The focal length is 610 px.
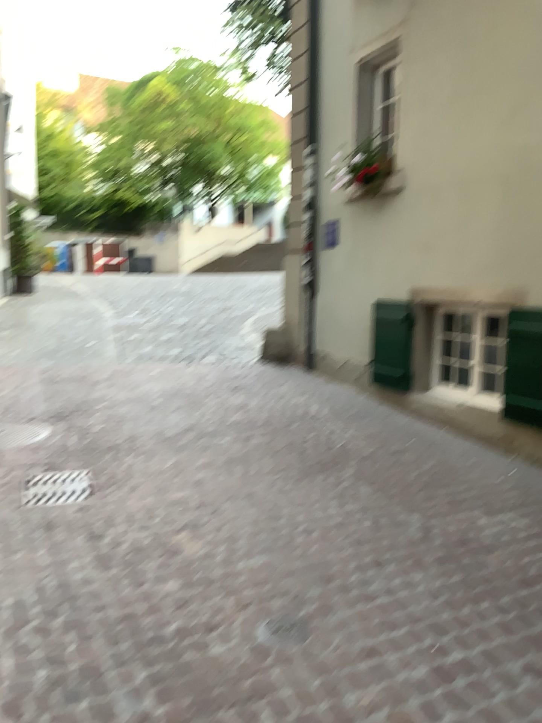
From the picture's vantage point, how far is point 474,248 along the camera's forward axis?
4723 millimetres

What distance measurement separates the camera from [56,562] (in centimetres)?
287

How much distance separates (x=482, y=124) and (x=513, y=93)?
1.06 feet

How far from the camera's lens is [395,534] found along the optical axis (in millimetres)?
3248

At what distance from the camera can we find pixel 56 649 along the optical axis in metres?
2.24

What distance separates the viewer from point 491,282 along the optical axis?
4.63 meters

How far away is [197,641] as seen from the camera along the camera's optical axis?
2.32 metres

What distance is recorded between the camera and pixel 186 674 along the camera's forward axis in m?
2.14

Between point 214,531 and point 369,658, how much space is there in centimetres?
121

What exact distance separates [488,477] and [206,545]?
2022 mm

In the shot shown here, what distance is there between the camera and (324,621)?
2467 mm

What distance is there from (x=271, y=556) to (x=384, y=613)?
66 cm

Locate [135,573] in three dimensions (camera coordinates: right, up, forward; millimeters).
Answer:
(-629, -985, 2789)

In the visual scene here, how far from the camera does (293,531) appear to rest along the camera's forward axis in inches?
128

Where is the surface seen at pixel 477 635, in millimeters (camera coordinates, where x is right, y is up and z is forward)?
(809, -1089, 2391)

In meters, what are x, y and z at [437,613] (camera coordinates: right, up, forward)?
(0.69, -1.06, 2.53)

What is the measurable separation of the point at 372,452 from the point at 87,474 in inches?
80.8
